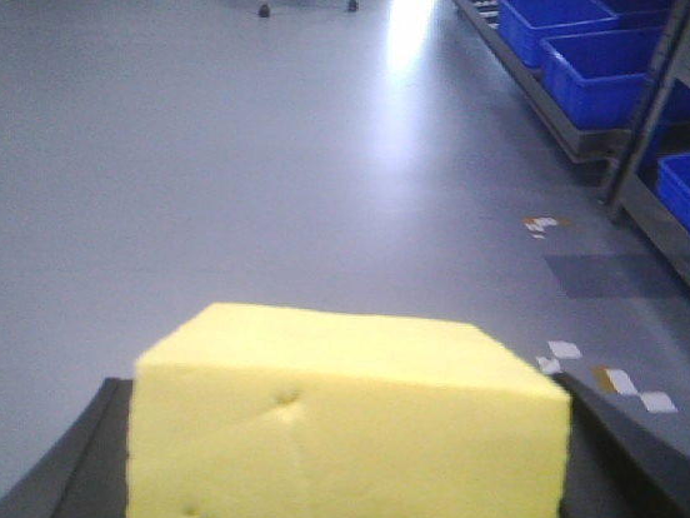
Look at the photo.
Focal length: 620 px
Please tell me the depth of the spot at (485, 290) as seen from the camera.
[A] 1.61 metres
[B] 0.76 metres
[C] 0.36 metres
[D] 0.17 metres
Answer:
[A]
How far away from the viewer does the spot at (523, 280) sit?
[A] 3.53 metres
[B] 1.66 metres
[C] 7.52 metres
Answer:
[B]
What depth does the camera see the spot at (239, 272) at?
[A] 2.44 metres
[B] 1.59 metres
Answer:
[B]
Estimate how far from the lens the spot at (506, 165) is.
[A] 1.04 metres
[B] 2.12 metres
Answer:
[B]
